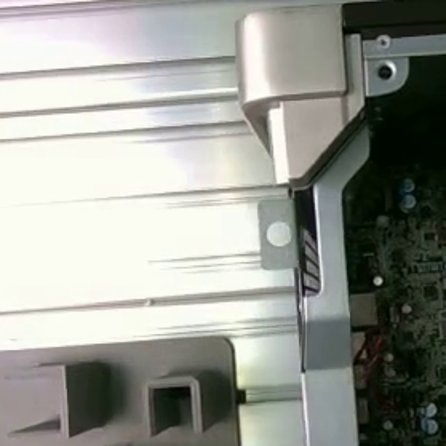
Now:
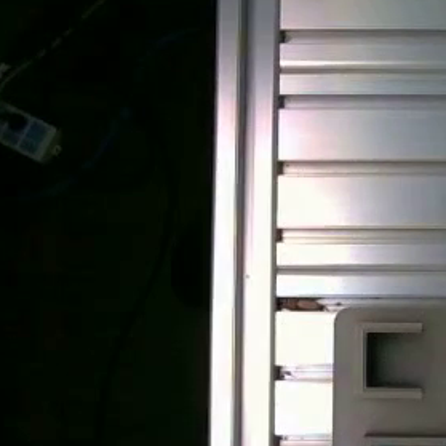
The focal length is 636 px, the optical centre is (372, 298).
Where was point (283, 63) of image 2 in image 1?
out of view
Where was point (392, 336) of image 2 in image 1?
out of view
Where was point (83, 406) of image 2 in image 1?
out of view
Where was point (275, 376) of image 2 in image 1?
out of view
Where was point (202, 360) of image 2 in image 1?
hidden
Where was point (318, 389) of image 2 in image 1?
out of view
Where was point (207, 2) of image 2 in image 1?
hidden
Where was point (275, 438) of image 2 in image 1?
out of view
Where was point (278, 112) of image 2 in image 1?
out of view
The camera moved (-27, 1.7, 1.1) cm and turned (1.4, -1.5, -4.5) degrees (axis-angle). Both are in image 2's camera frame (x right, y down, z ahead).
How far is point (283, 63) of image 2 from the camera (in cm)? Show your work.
Match in image 1: out of view, so can't triangulate
Depth ≈ 37.5 cm
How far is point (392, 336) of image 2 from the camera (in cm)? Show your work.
Match in image 1: out of view, so can't triangulate
Depth ≈ 36.0 cm
